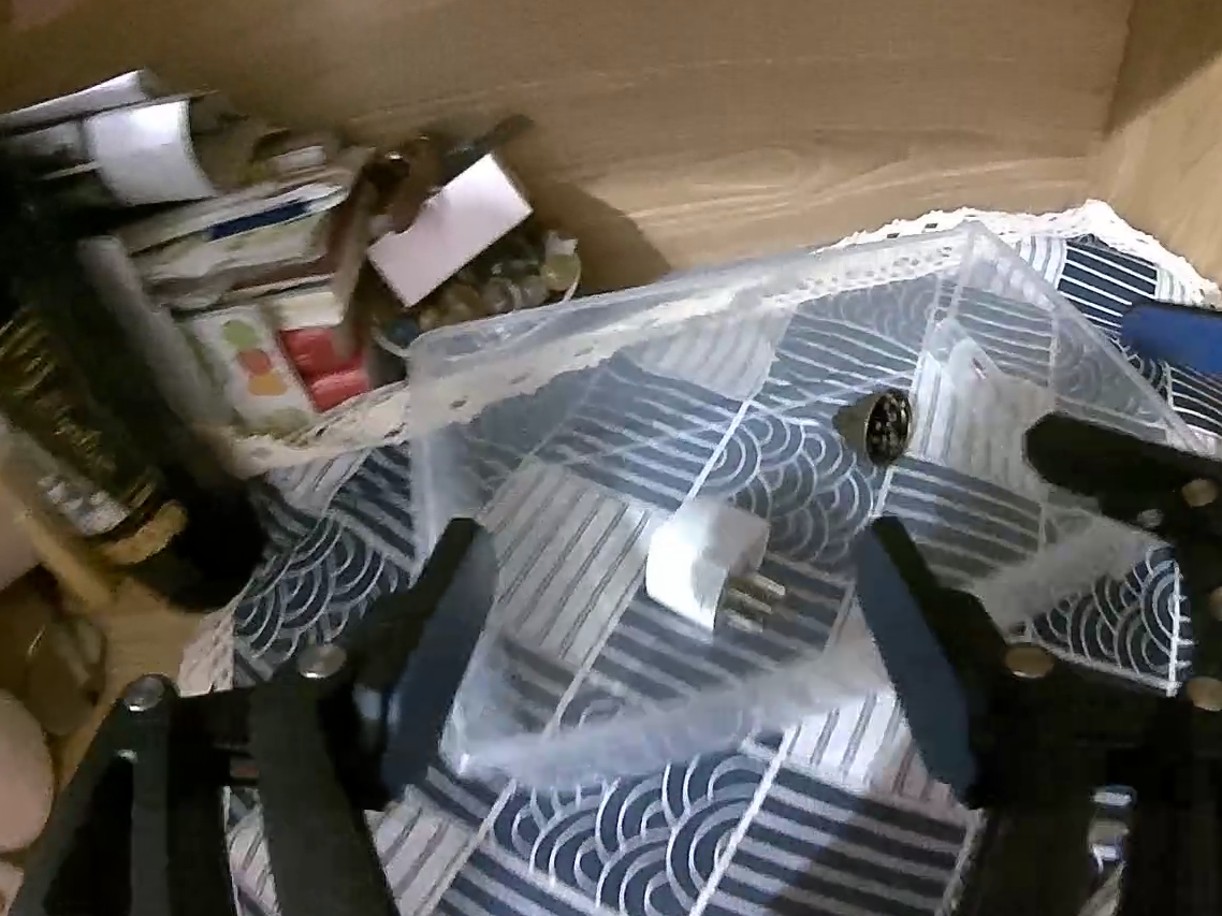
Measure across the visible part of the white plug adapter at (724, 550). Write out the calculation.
True size ≈ 4.1 cm
Endpoints: (690, 620), (744, 511)
Size in the image = √((744 - 690)² + (620 - 511)²) = 122 px
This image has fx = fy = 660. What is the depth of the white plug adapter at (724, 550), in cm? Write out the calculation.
Distance = focal length × true size / size in the image = 660 × 4.1 / 122 = 22.2 cm
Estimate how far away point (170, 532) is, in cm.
19.4
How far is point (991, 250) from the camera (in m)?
0.271
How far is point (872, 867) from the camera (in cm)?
15.5
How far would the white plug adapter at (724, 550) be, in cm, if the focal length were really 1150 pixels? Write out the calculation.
Distance = focal length × true size / size in the image = 1150 × 4.1 / 122 = 38.6 cm
